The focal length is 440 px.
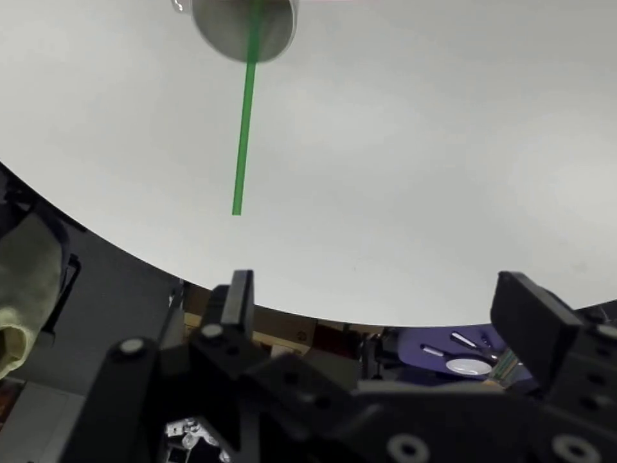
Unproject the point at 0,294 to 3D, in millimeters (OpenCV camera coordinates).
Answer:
(-937, 191, 1289)

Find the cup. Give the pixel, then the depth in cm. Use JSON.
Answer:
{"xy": [223, 29], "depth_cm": 37.5}

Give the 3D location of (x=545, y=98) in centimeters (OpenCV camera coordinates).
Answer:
(25.0, -14.0, 47.9)

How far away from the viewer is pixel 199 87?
1.772 ft

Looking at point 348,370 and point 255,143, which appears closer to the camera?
point 255,143

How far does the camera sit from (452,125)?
1.724 ft

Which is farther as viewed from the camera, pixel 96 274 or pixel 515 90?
pixel 96 274

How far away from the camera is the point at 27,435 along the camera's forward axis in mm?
4342

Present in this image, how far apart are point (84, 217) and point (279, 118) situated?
1.614 ft

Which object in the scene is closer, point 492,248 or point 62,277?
point 492,248

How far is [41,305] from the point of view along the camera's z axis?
1.359 meters

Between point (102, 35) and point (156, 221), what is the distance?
0.364 metres

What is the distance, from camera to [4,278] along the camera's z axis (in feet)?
4.294

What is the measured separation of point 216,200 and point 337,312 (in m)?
0.397

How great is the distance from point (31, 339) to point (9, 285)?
0.184m

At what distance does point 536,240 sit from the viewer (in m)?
0.662

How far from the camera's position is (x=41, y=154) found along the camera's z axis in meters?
0.698

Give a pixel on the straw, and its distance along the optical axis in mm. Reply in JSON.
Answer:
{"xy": [243, 142], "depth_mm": 369}

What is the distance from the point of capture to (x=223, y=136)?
599 millimetres
